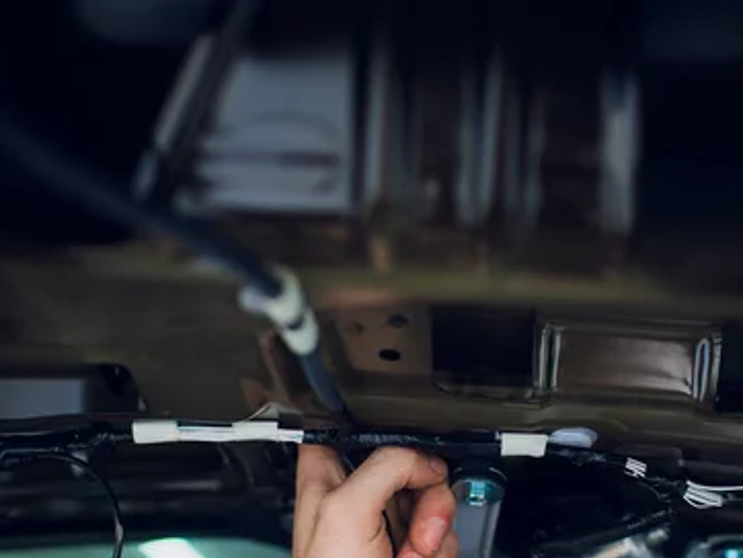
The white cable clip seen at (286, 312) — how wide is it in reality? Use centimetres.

2.0

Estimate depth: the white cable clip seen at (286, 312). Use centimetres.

83.1

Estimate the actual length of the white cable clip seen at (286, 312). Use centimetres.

5.0

